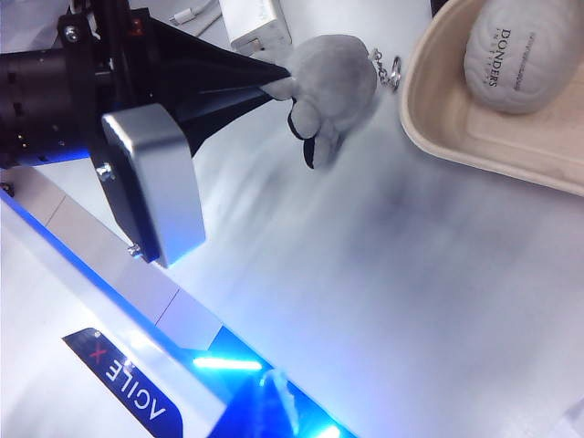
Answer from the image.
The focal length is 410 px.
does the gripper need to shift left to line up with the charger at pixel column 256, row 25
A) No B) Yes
B
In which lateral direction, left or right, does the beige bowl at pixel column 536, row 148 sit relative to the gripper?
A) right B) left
A
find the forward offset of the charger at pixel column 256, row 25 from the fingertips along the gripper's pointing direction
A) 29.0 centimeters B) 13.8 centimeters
A
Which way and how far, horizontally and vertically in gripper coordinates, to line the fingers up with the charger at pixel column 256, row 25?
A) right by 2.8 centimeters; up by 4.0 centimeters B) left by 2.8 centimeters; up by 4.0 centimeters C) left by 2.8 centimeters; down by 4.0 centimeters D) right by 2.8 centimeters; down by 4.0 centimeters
B
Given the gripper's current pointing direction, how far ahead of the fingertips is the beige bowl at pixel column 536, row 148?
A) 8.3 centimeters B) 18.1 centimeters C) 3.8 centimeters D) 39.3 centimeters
B
